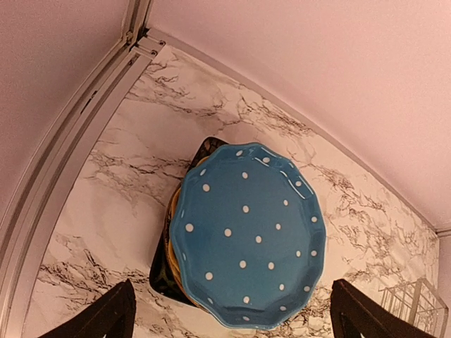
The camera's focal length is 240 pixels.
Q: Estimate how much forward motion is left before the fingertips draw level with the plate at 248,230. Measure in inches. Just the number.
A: 5.2
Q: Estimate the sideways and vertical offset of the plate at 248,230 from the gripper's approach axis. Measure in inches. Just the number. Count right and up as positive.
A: 0.7, -2.6
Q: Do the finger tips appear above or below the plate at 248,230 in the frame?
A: below
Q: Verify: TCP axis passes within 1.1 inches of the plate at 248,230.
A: no
